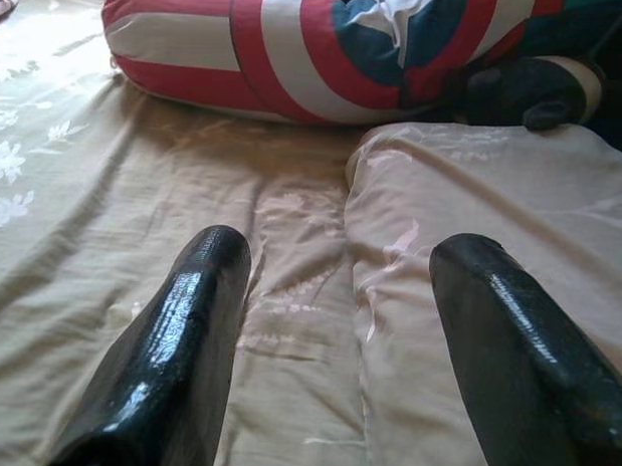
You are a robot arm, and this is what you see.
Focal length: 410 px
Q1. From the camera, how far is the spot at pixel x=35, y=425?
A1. About 0.334 m

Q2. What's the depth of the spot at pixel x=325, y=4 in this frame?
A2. About 0.592 m

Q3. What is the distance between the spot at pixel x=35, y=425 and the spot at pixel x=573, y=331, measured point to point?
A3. About 0.410 m

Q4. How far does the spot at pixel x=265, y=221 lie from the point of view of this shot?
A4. About 0.548 m

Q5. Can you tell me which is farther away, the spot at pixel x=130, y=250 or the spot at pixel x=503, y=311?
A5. The spot at pixel x=130, y=250

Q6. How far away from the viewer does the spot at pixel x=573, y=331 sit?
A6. About 0.064 m

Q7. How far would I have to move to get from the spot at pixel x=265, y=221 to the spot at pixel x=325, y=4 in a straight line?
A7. About 0.337 m

